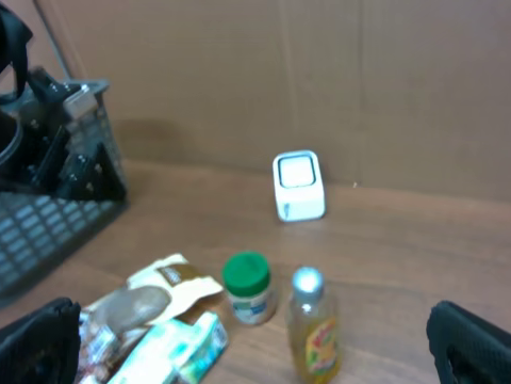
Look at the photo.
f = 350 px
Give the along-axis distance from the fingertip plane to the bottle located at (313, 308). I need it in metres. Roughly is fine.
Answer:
Around 0.19 m forward.
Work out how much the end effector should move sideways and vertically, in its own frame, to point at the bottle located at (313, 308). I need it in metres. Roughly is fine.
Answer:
You'd move 0.05 m right and 0.18 m down.
